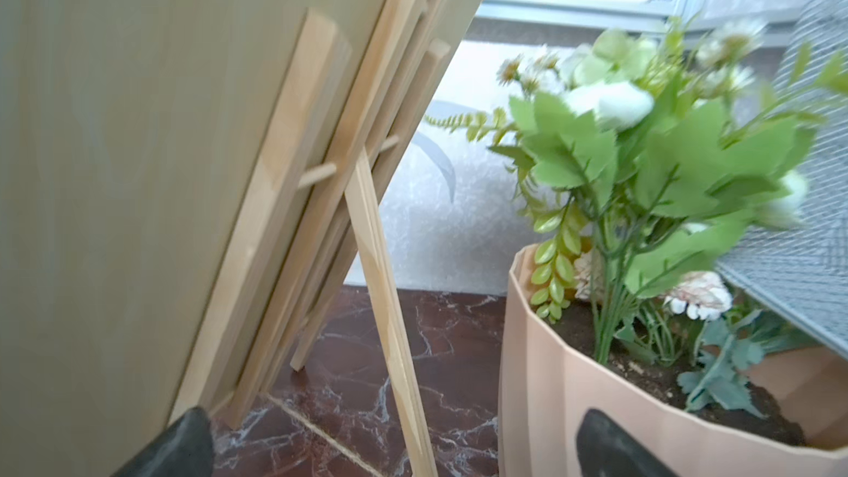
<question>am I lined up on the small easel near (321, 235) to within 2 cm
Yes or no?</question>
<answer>no</answer>
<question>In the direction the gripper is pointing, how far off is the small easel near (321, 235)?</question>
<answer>roughly 11.9 cm</answer>
